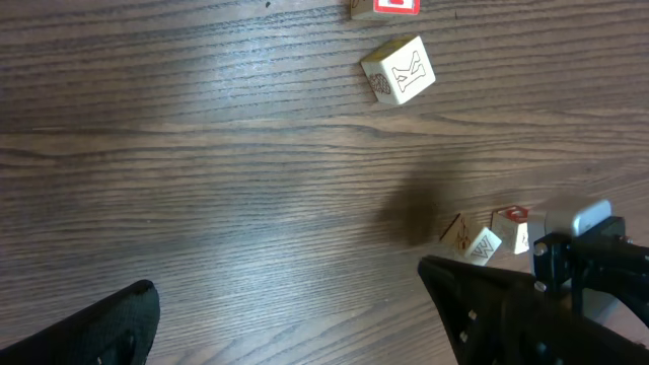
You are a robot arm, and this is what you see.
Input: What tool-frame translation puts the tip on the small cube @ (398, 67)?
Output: right: 0.043 m; up: 0.048 m; forward: 0.134 m
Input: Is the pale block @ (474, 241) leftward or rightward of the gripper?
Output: right
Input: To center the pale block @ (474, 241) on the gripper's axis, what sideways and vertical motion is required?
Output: right: 0.129 m; down: 0.098 m
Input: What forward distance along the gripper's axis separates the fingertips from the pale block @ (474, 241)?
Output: 0.163 m
